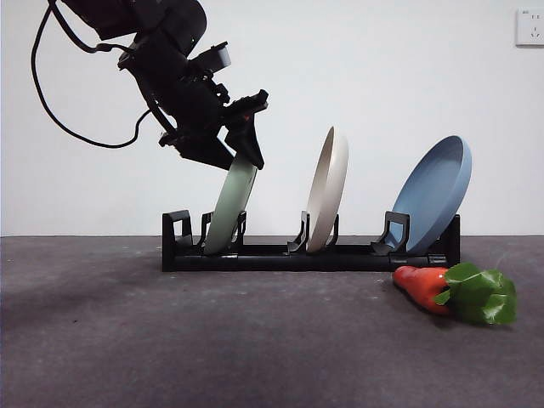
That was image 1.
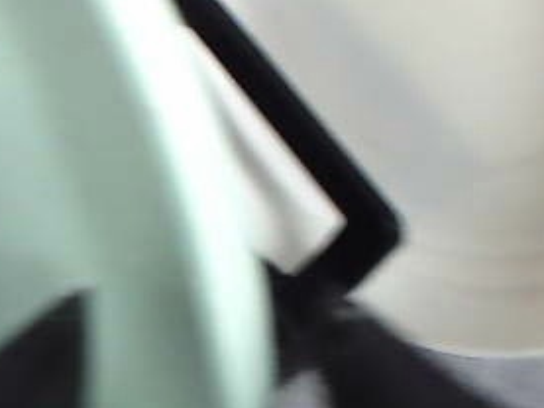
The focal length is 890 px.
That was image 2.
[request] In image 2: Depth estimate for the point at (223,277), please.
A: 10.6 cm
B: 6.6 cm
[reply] A: 10.6 cm
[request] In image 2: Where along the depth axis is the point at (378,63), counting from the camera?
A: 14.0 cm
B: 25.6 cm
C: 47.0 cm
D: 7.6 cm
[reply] B: 25.6 cm
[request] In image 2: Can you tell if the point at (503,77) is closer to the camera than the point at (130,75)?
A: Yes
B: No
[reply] B: No
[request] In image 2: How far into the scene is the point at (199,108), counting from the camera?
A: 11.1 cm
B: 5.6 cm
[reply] A: 11.1 cm
